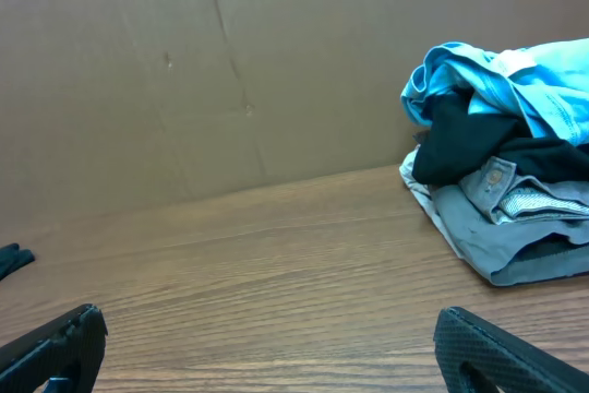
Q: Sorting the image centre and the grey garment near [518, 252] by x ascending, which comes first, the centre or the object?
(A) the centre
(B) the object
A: A
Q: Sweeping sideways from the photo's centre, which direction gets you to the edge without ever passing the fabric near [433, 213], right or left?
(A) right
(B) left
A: B
